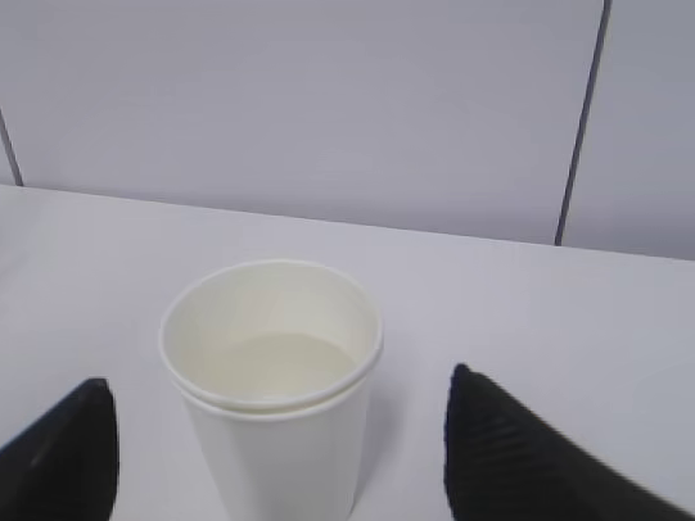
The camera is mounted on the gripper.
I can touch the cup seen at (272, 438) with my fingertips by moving 0 in to the left, 2 in down and 2 in forward.
